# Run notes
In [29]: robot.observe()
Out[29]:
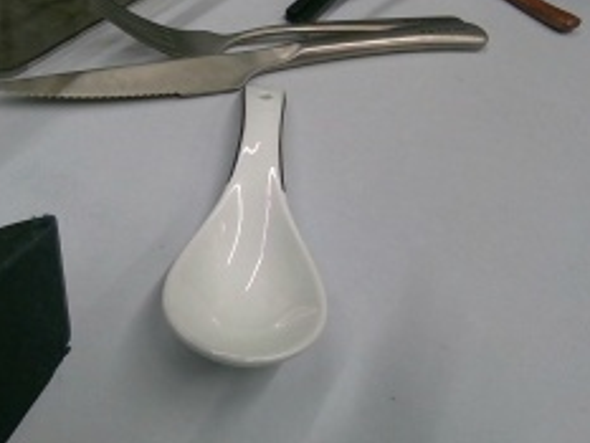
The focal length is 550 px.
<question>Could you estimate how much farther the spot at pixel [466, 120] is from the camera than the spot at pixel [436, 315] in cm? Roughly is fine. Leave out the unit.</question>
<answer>7</answer>
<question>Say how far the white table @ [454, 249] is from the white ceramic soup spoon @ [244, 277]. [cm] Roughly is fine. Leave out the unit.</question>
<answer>8</answer>
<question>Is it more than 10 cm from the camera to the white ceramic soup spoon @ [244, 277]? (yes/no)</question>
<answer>Yes.</answer>
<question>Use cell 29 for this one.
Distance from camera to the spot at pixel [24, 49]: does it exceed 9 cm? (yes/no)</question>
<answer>Yes.</answer>
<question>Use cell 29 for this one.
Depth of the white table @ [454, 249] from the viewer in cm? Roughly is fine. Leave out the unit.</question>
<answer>19</answer>
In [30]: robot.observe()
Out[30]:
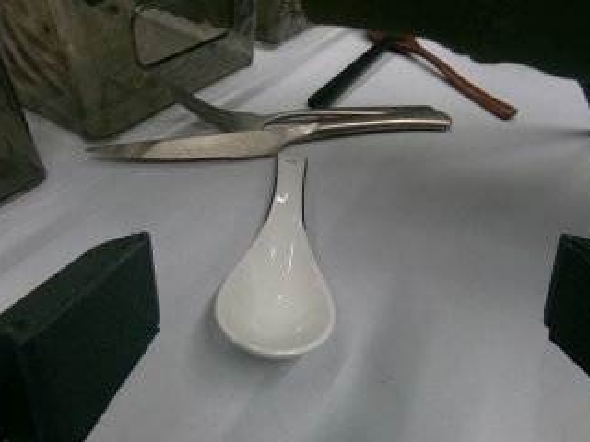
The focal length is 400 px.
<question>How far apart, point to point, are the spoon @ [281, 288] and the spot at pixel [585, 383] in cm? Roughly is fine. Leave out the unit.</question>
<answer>13</answer>
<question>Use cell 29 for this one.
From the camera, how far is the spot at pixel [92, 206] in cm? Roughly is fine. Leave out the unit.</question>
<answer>18</answer>
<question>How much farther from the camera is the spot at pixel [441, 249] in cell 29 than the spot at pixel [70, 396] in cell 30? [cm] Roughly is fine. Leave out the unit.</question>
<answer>13</answer>
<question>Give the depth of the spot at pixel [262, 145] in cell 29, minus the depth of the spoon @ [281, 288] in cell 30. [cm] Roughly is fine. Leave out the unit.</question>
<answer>3</answer>
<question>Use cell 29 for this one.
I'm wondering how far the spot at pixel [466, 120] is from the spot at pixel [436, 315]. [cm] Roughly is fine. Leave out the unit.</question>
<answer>10</answer>
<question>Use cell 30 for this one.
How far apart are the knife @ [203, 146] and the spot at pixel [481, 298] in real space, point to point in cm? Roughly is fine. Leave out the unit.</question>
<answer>16</answer>
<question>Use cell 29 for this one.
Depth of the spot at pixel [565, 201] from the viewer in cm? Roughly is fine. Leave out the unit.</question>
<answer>21</answer>
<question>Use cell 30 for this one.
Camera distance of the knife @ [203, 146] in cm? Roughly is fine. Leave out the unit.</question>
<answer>22</answer>
